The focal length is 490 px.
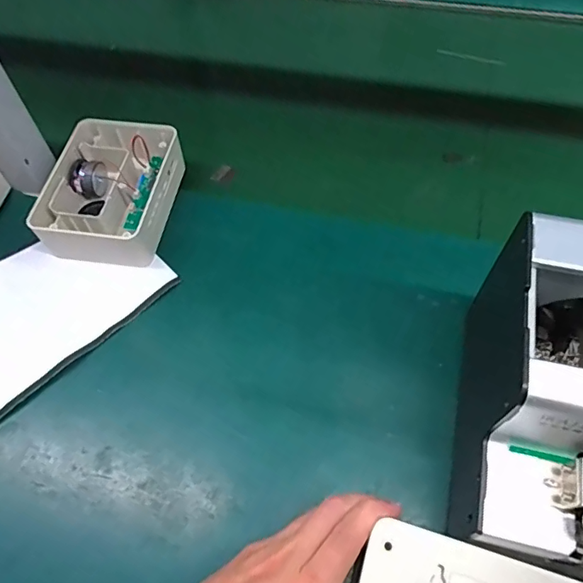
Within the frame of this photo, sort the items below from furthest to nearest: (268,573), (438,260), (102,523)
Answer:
(438,260), (102,523), (268,573)

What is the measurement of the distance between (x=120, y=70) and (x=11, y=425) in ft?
1.596

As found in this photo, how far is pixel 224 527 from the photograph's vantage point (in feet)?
1.154

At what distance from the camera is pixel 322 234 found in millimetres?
489

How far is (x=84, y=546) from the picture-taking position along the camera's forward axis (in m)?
0.349

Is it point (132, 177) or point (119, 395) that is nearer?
point (119, 395)

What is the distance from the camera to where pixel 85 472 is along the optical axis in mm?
376

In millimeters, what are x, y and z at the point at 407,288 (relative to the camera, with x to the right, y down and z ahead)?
(104, -3, 445)

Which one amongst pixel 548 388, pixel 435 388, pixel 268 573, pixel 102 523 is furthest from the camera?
pixel 435 388

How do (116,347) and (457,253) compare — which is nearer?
(116,347)

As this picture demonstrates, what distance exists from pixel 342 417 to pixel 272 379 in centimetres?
6.3

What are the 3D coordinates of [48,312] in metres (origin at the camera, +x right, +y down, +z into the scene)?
(-0.283, 0.025, 0.575)

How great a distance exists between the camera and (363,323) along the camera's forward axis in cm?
42.6

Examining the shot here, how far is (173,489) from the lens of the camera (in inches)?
14.45

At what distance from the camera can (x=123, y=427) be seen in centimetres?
39.1

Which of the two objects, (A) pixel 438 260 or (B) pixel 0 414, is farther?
(A) pixel 438 260

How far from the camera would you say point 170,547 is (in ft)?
1.137

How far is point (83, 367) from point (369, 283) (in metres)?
0.259

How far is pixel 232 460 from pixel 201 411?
46 mm

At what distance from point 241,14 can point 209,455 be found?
0.660 m

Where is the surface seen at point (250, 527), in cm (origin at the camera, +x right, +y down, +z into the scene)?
(-2.9, 16.9, 35.3)

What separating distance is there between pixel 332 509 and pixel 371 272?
22.0 cm

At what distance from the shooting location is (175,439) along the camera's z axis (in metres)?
0.385
